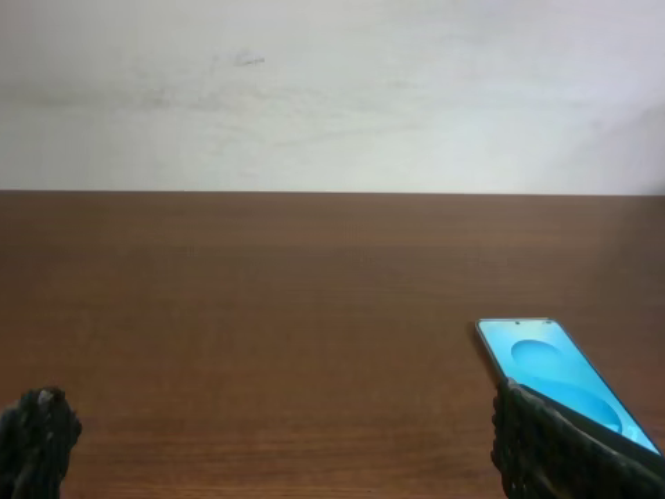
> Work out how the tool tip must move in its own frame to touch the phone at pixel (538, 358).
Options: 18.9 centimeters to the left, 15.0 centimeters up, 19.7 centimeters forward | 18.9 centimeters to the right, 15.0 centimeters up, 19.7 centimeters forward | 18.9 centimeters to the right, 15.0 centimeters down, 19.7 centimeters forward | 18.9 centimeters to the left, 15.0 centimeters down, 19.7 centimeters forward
18.9 centimeters to the right, 15.0 centimeters down, 19.7 centimeters forward
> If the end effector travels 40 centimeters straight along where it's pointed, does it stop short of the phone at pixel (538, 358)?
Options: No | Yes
No
